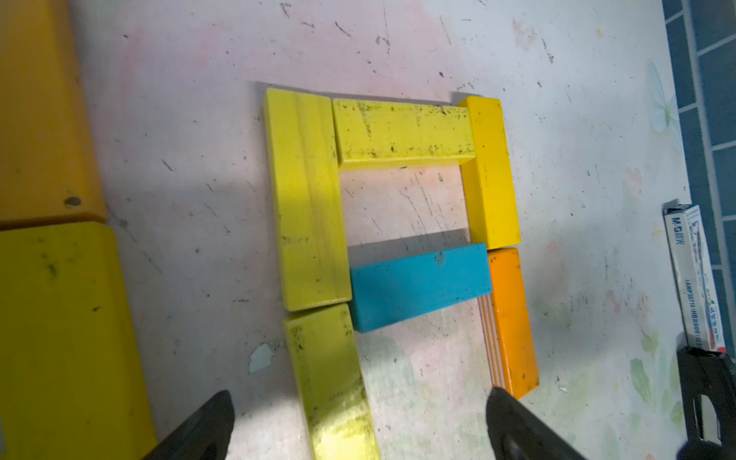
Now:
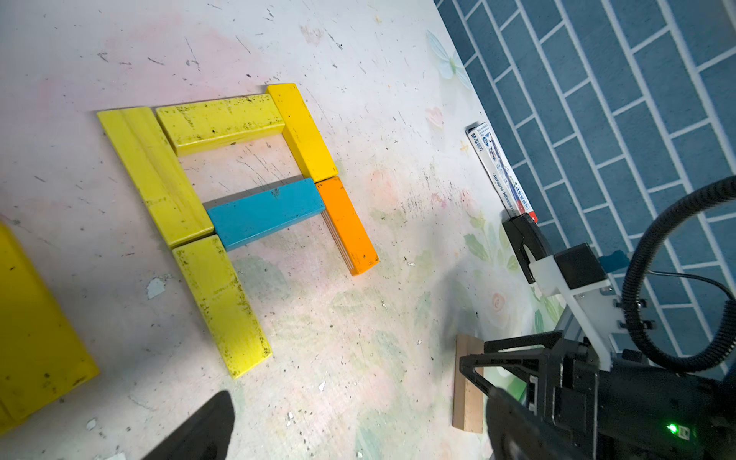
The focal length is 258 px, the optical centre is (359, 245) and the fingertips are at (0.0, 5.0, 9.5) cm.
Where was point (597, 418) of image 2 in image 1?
out of view
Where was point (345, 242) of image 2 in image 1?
[505, 350]
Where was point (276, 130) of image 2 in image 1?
[459, 161]
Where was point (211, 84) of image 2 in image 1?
[396, 76]
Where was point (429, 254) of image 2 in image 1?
[587, 378]
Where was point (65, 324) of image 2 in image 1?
[139, 409]
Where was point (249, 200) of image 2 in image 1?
[406, 264]
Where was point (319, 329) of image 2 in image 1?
out of view
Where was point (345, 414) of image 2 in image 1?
out of view
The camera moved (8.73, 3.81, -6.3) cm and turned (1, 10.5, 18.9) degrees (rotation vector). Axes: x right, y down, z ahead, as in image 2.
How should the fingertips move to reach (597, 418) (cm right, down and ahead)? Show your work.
Same point in image 1: out of view, so can't triangulate
Depth ≈ 18.5 cm
Right of the camera ≈ 17.2 cm
Down from the camera ≈ 11.6 cm
From the fingertips = (right, down, depth) − fingertips = (17.2, 11.6, 18.5) − (0.0, 5.0, 9.5) = (17.2, 6.6, 9.0) cm
Between the fingers? no
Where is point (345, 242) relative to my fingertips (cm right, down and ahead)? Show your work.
Same point in image 1: (505, 350)
Lens distortion: small
Corrected for the turn = (505, 350) rotated by (-1, -10.5, -18.9) degrees = (473, 304)
Disparity in x = 473 − 345 = 128 px
Pixels from centre = 473 − 359 = 114 px
Depth = (focal length × move right − pixels from centre × move ahead) ÷ disparity = (258 × 8.73 − 114 × (-6.3)) ÷ 128 = (2252.34 − (-718.2)) ÷ 128 = 2970.54 ÷ 128 = 23.2 cm
Right of the camera = (x − centre x) × depth ÷ focal length = (345 − 359) × 23.2 ÷ 258 = -1.3 cm
Down from the camera = (y − centre y) × depth ÷ focal length = (242 − 245) × 23.2 ÷ 258 = -0.3 cm
From the fingertips = (right, down, depth) − fingertips = (-1.3, -0.3, 23.2) − (0.0, 5.0, 9.5) = (-1.3, -5.3, 13.7) cm
Between the fingers? no
